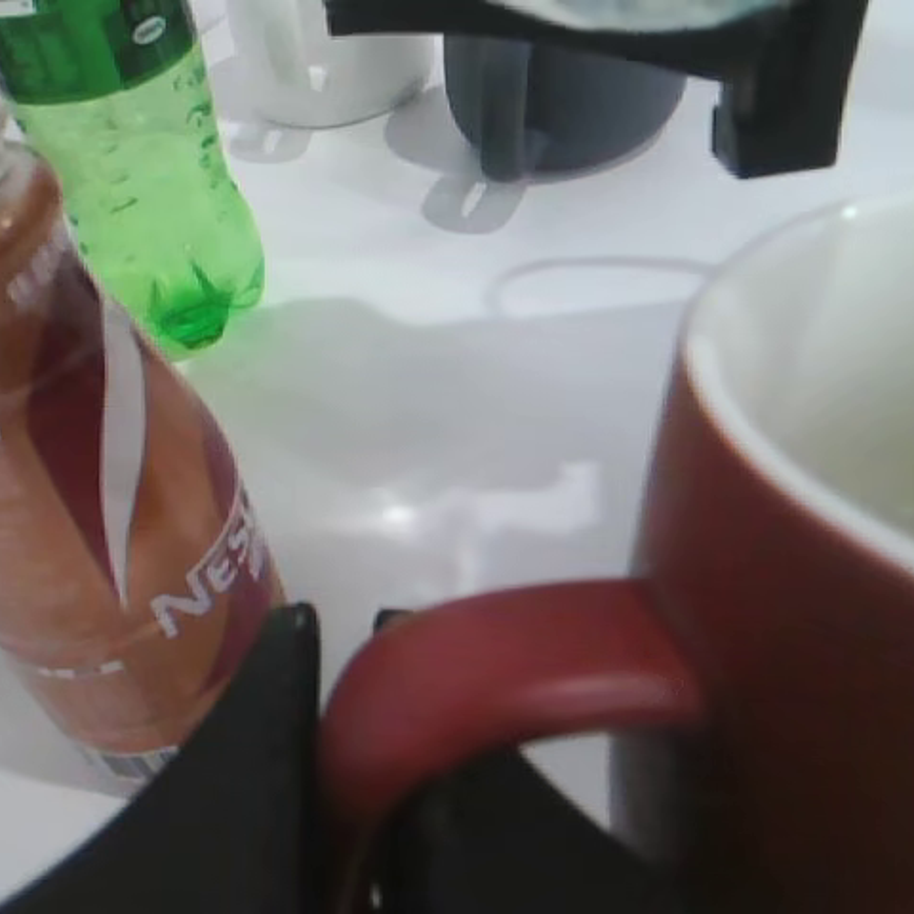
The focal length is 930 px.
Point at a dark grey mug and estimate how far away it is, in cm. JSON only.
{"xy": [543, 109], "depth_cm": 33.1}
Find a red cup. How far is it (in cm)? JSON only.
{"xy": [755, 671], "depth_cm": 6.8}
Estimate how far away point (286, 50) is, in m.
0.389
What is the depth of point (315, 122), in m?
0.416
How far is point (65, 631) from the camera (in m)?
0.162
